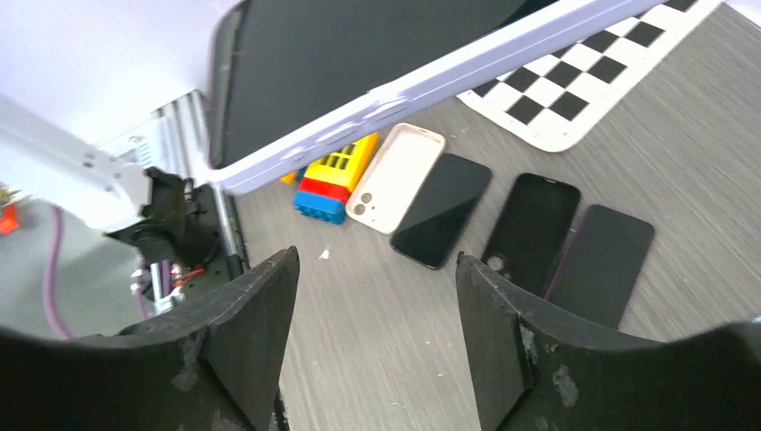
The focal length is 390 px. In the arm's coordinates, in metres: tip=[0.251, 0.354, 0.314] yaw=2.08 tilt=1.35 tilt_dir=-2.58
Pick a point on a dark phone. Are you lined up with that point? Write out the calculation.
Dark phone: pixel (590, 289)
Spot straight below the gripper: (444, 356)
Error right in the image ≈ 0.155 m
Error up in the image ≈ 0.060 m
Image right, in the arm's axes = (cos(yaw), sin(yaw)) = (cos(2.08), sin(2.08)) = (-0.487, 0.873)
Image up, in the arm's axes = (-sin(yaw), cos(yaw)) = (-0.873, -0.487)
Move = error right · image right + error up · image up = 0.155 · (-0.487, 0.873) + 0.060 · (-0.873, -0.487) = (-0.128, 0.106) m
Goal = tip + move = (0.251, 0.354) + (-0.128, 0.106) = (0.123, 0.460) m
Length of the move = √((-0.128)² + 0.106²) = 0.166 m
Lined up (within 0.02 m)? 0.166 ≥ 0.02, so no
